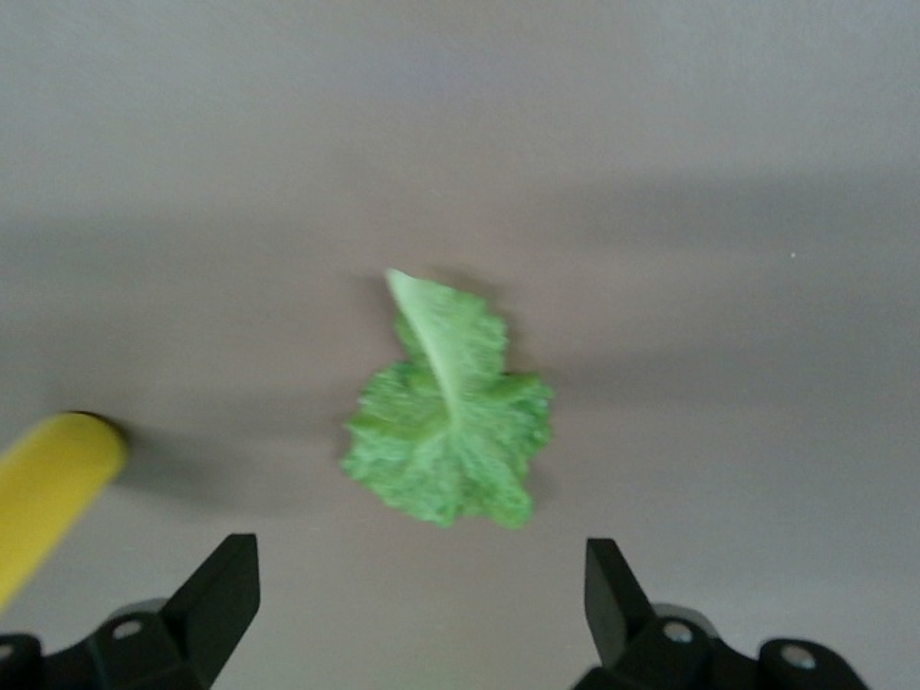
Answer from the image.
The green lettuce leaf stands 0.041 m high.
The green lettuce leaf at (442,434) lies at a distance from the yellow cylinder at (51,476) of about 0.191 m.
